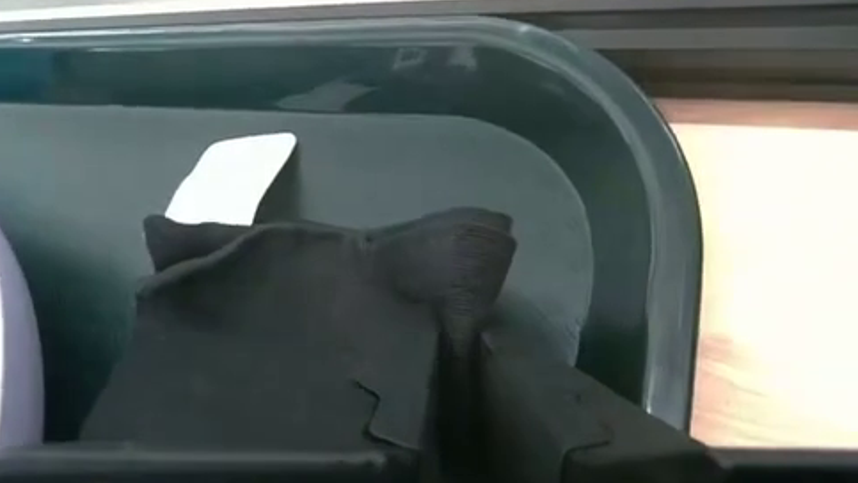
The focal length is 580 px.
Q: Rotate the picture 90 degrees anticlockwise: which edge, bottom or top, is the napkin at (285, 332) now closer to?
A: Bottom.
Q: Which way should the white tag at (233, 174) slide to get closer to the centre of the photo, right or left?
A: Right.
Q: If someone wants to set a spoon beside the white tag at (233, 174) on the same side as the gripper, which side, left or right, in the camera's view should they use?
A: Right.
